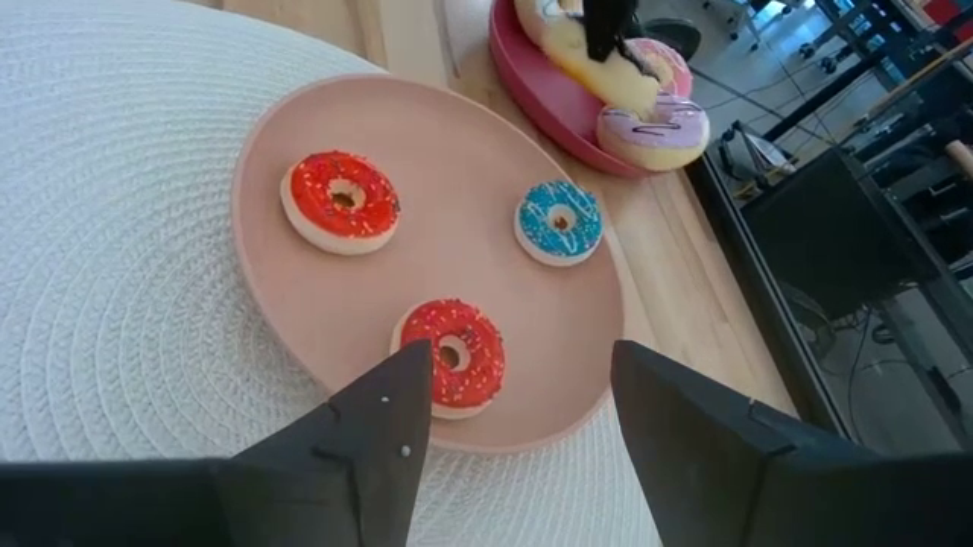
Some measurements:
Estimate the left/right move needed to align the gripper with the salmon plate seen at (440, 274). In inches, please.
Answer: left: 1.2 in
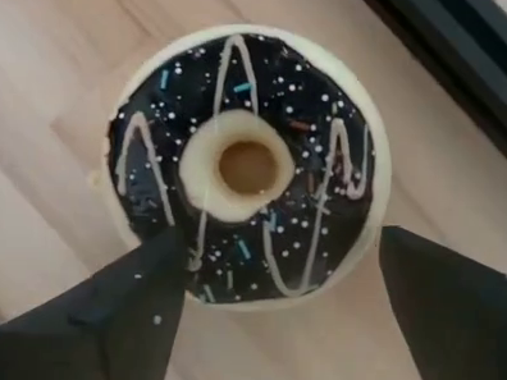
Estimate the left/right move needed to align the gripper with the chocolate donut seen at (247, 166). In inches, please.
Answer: left: 0.5 in
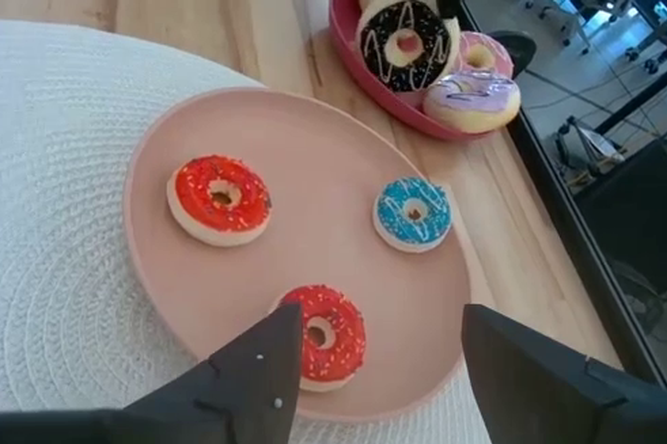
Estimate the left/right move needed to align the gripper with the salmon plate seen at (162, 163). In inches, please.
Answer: left: 3.9 in
